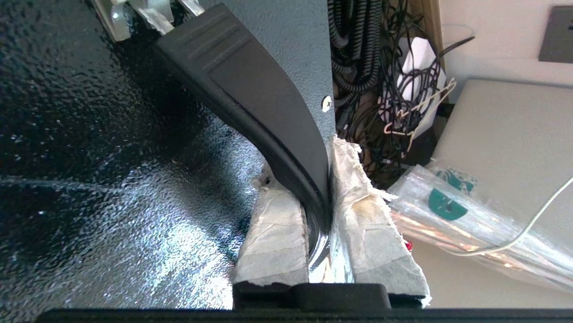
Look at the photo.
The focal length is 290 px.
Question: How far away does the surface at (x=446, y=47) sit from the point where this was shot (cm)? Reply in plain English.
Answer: The range from the camera to the surface at (x=446, y=47) is 82.7 centimetres.

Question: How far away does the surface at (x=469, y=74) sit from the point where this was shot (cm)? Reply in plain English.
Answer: The range from the camera to the surface at (x=469, y=74) is 88.1 centimetres.

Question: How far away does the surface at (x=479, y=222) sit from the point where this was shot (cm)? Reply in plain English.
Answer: The range from the camera to the surface at (x=479, y=222) is 61.3 centimetres.

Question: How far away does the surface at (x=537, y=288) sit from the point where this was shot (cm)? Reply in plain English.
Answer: The range from the camera to the surface at (x=537, y=288) is 63.7 centimetres.

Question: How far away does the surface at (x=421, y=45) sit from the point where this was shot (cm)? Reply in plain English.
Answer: The range from the camera to the surface at (x=421, y=45) is 73.0 centimetres.

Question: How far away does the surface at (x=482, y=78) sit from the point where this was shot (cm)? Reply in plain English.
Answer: The range from the camera to the surface at (x=482, y=78) is 86.3 centimetres.

